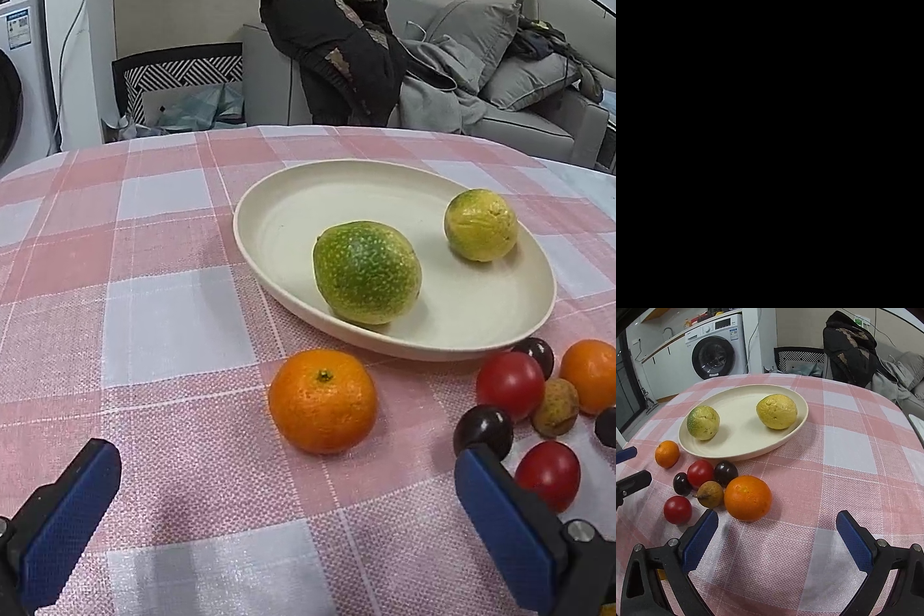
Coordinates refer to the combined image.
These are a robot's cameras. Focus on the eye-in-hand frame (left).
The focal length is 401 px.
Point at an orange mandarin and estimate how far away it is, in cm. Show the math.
Pixel: (321, 401)
Edges: (268, 401), (378, 401)
Span in the image = 378 - 268 = 110 px
Real span ≈ 3.8 cm
Distance = focal length · real span / span in the image = 401 · 3.8 / 110 = 13.9 cm
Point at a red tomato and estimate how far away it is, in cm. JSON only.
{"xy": [547, 475], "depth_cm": 11.5}
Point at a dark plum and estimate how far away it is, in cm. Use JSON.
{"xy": [482, 429], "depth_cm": 13.6}
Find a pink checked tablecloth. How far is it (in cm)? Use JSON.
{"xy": [50, 323], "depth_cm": 18.9}
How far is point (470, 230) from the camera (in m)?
0.214
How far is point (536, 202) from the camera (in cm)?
33.7
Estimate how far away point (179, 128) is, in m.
1.272
